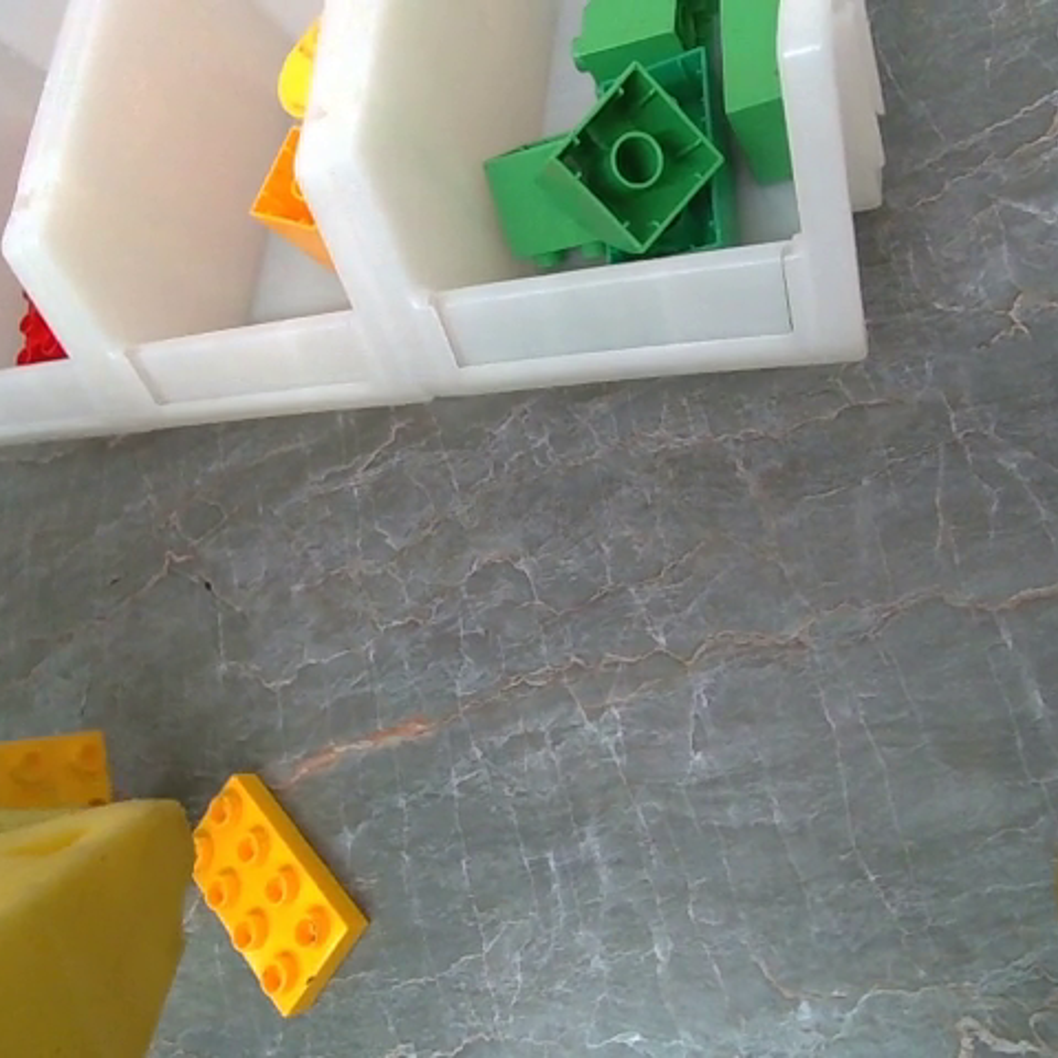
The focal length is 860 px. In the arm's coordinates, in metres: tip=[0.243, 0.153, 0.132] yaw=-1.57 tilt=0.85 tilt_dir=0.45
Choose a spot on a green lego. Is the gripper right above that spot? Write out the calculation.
Green lego: pixel (633, 164)
Where the gripper would land: (858, 811)
Error right in the picture ≈ -0.033 m
Error up in the picture ≈ 0.153 m
Picture right, in the arm's axes = (cos(yaw), sin(yaw)) = (cos(-1.57), sin(-1.57)) = (0.001, -1.000)
Picture up, in the arm's axes = (-sin(yaw), cos(yaw)) = (1.000, 0.001)
Move = error right × picture right + error up × picture up = -0.033 × (0.001, -1.000) + 0.153 × (1.000, 0.001) = (0.153, 0.033) m
Goal = tip + move = (0.243, 0.153) + (0.153, 0.033) = (0.396, 0.186) m
Distance to move = √(0.153² + 0.033²) = 0.157 m
Lined up (within 0.02 m)? 0.157 ≥ 0.02, so no
